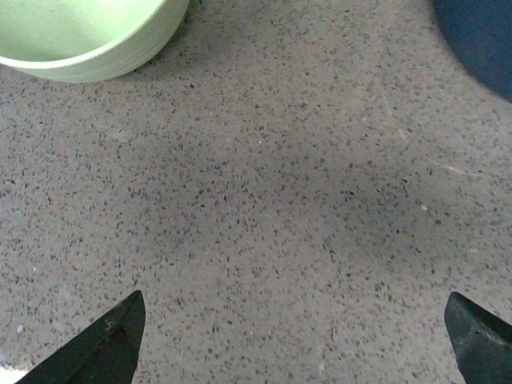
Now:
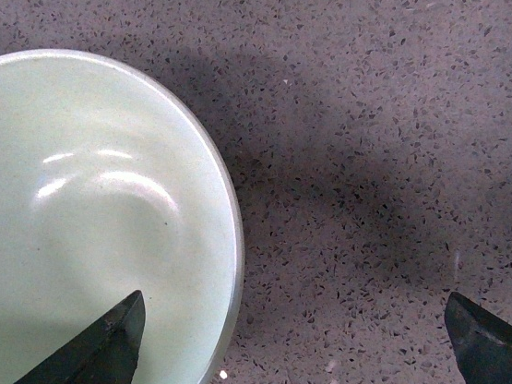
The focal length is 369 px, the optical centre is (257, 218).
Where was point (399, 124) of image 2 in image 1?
out of view
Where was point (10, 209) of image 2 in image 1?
out of view
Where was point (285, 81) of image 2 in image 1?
out of view
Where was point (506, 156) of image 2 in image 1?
out of view
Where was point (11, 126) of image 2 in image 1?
out of view
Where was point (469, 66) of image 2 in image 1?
out of view
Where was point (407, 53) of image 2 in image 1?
out of view
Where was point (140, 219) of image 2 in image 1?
out of view
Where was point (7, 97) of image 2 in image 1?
out of view
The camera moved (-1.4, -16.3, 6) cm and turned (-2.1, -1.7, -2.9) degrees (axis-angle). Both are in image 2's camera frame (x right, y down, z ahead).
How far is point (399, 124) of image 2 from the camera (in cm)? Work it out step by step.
In image 1: out of view, so can't triangulate
Depth ~ 15.9 cm
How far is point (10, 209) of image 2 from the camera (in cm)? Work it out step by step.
In image 1: out of view, so can't triangulate
Depth ~ 15.6 cm
